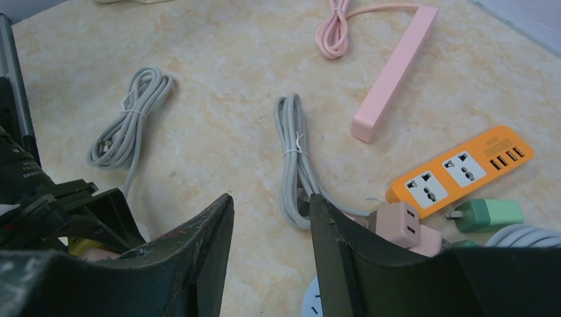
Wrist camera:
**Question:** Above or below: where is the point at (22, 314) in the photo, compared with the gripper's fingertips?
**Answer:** below

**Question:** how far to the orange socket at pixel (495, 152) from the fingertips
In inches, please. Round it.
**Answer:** 12 in

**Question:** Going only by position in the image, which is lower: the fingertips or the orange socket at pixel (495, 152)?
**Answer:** the fingertips

